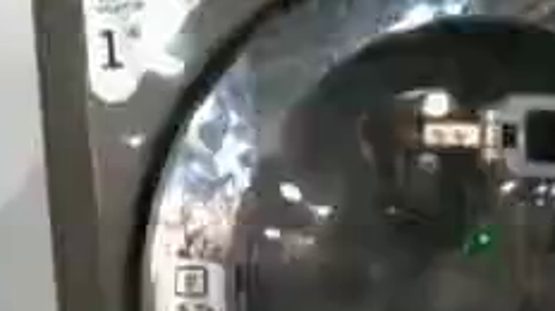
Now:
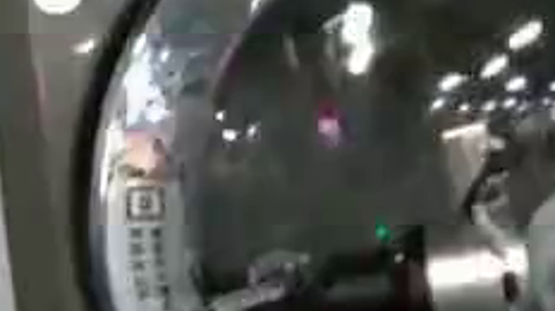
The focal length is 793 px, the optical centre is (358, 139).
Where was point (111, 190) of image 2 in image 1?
[160, 269]
